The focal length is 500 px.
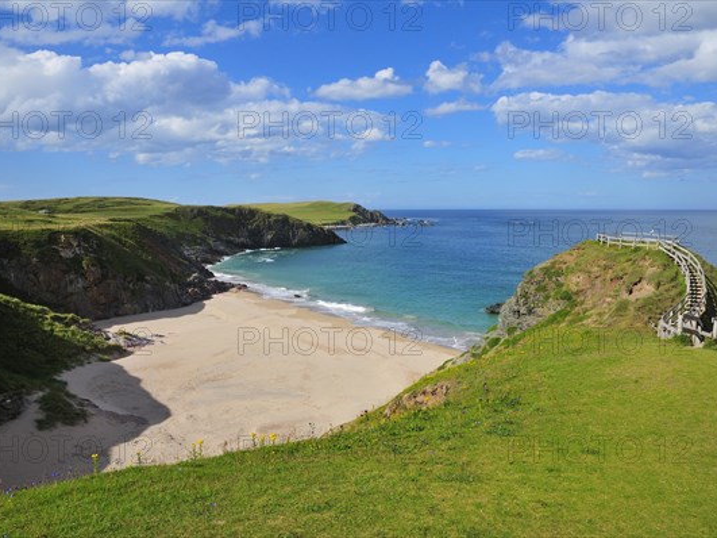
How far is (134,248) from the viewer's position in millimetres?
71251

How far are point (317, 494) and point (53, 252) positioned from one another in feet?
189

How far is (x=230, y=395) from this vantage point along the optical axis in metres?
35.2

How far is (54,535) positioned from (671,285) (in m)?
30.1

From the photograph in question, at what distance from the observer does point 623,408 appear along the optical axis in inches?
644

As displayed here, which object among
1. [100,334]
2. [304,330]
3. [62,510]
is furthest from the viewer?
[304,330]

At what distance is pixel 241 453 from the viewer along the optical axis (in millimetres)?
16152

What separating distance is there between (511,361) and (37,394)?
90.2ft

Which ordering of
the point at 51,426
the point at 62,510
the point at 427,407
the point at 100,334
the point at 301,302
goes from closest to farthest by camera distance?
1. the point at 62,510
2. the point at 427,407
3. the point at 51,426
4. the point at 100,334
5. the point at 301,302

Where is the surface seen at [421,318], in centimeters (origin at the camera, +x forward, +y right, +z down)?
(6258, 796, 619)

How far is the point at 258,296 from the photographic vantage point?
7694 cm

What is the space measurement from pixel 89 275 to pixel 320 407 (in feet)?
129

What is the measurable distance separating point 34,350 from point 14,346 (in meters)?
1.44

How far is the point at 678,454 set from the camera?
13440 millimetres

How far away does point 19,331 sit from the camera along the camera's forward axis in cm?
3743

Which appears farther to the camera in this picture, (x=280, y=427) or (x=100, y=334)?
(x=100, y=334)

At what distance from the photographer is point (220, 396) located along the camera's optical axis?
3498cm

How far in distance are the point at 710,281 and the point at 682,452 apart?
19.4 meters

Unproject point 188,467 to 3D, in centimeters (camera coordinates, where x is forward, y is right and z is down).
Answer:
(1494, -502, 585)

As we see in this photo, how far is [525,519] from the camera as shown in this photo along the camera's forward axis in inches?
437

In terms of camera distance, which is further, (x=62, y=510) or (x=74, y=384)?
(x=74, y=384)

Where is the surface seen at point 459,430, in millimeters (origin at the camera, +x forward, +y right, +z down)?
(16814, 3416, 5442)
